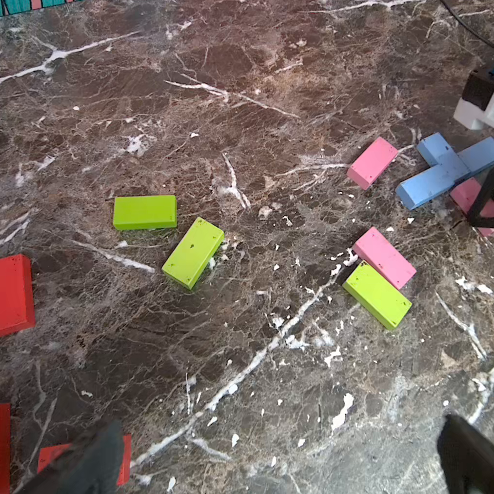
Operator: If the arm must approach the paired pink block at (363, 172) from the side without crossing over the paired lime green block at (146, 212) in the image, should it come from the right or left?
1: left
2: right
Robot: 2
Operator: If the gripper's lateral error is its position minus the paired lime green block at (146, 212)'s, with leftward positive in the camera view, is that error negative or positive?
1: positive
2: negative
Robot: 2
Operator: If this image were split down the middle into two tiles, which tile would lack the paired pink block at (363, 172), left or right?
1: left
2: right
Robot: 1
